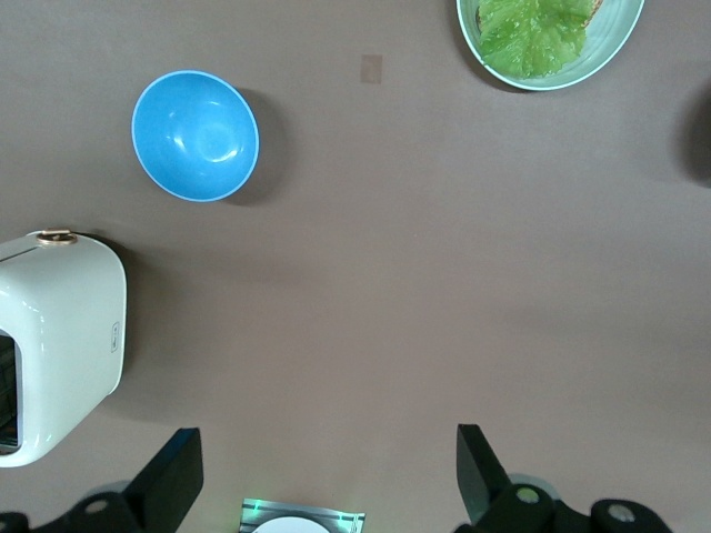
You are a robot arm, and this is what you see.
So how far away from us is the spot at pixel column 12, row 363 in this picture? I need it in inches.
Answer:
17.6
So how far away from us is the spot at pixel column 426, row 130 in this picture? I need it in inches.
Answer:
19.8
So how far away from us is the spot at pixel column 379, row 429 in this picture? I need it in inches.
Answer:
24.9
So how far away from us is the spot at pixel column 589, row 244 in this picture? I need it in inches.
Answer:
21.5
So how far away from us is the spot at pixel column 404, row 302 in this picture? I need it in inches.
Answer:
22.4
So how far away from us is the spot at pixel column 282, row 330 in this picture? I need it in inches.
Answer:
22.9
